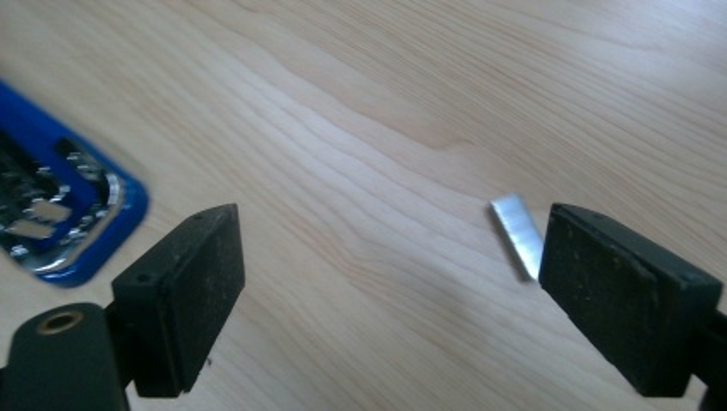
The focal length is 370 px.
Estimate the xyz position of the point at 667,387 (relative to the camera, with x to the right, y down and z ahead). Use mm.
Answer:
(55, 33, 67)

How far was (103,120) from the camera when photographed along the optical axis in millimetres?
191

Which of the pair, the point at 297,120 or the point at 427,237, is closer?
the point at 427,237

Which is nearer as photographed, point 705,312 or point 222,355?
point 705,312

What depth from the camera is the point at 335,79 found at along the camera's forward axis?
18.9 centimetres

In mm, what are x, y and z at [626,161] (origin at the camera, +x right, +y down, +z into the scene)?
(119, -20, 167)

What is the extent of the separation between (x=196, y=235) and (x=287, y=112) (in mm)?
119

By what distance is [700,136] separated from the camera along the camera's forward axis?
0.168m

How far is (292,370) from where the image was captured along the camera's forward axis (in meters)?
0.151

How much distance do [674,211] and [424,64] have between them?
130 millimetres

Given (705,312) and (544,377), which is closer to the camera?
(705,312)

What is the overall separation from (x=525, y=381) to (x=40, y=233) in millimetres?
207

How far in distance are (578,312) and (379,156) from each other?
110 millimetres

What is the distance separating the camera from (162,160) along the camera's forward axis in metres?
0.182

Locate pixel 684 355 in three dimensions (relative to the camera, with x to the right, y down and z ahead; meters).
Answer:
(0.056, 0.026, 0.065)

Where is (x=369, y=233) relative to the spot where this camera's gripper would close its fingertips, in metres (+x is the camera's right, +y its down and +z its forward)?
(-0.006, 0.006, 0.053)

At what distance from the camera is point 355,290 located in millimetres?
159

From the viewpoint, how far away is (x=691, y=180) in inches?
6.39

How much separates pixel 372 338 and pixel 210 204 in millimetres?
96

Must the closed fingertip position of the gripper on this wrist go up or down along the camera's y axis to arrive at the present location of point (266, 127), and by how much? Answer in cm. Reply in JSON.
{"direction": "up", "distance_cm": 4.5}

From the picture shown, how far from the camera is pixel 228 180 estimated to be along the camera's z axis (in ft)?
0.580

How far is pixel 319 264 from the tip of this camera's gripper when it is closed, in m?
0.061

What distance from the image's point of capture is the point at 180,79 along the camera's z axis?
0.195 m

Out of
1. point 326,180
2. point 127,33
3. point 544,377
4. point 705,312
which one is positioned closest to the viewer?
point 705,312

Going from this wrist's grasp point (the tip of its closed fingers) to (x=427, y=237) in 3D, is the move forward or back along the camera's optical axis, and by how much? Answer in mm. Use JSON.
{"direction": "forward", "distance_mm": 51}

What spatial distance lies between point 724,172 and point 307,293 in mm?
189

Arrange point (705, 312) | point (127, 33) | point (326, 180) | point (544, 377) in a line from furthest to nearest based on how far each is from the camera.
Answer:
1. point (127, 33)
2. point (326, 180)
3. point (544, 377)
4. point (705, 312)
